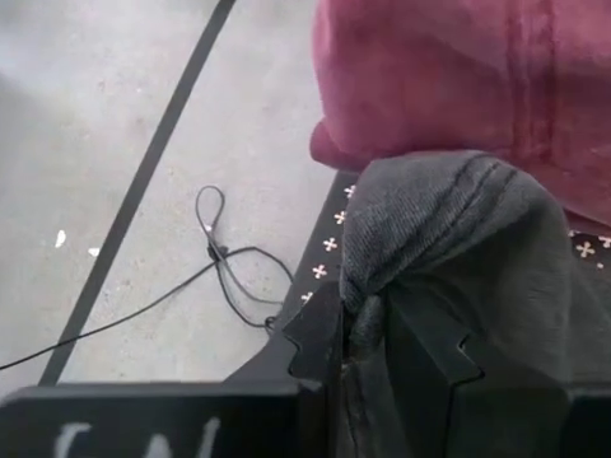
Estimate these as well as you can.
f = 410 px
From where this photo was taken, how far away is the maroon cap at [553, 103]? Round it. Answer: I'd estimate 12 cm.
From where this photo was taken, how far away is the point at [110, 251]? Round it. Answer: I'd estimate 149 cm.
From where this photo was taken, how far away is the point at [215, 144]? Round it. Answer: I'd estimate 147 cm.
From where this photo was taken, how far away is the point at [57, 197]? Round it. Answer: I'd estimate 162 cm.
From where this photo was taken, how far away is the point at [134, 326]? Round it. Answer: I'd estimate 138 cm.
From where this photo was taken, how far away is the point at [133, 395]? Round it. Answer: I'd estimate 3 cm.
